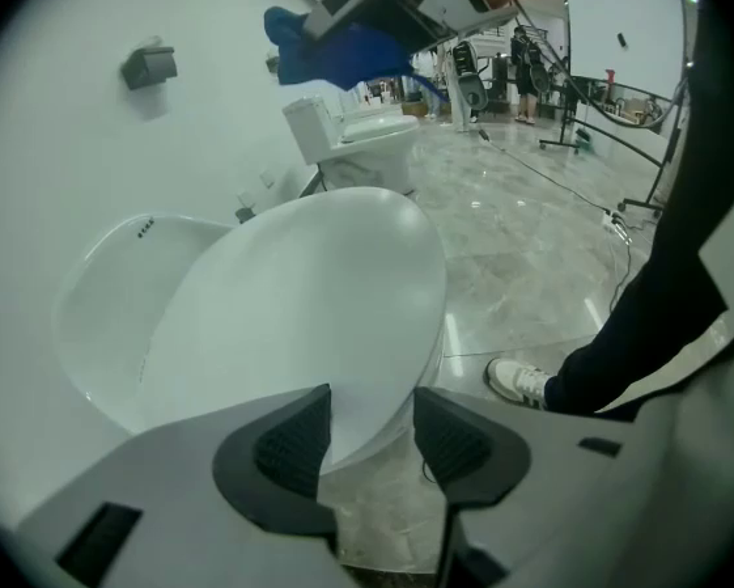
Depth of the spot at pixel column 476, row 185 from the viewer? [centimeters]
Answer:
105.2
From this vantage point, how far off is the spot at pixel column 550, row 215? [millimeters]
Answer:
738
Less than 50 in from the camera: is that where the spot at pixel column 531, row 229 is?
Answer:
Yes
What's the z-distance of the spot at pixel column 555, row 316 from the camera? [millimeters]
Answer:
494
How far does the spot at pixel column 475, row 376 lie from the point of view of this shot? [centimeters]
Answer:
49.3
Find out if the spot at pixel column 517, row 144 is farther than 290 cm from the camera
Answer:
No
